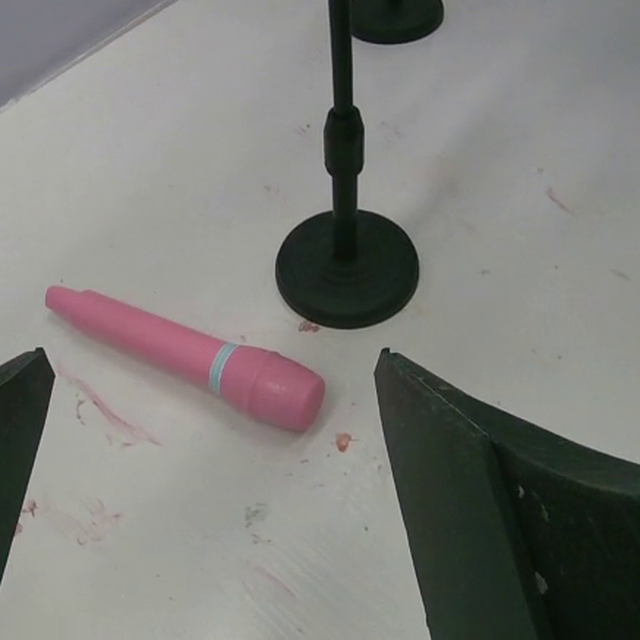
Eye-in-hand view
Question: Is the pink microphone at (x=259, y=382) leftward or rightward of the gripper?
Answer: right

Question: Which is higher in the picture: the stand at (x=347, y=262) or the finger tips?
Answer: the stand at (x=347, y=262)

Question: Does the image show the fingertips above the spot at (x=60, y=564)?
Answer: yes

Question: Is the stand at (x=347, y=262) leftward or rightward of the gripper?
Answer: right

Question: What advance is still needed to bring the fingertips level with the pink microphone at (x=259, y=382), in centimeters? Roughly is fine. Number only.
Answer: 11

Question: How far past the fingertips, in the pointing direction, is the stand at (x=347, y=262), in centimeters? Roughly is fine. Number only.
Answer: 22

